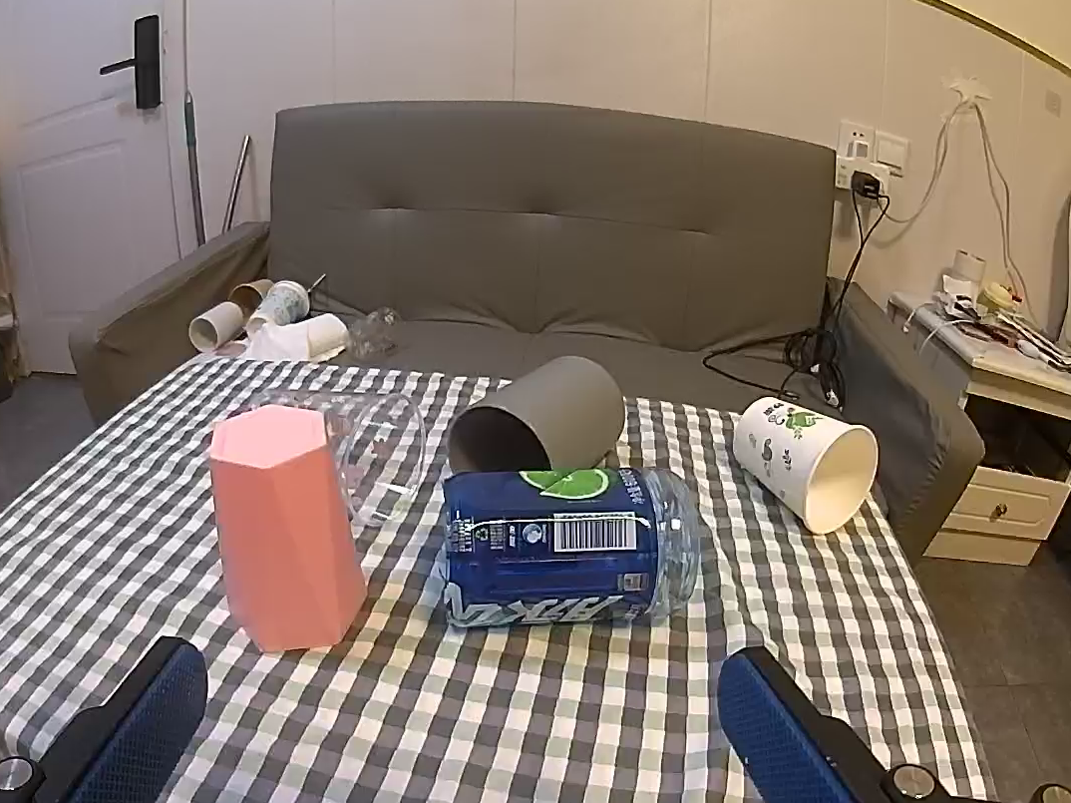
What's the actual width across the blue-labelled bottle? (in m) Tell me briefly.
Best guess: 0.066 metres.
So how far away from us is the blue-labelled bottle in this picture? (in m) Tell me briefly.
I'd say 0.246 metres.
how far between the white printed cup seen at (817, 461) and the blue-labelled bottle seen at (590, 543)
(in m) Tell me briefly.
Around 0.164 metres.
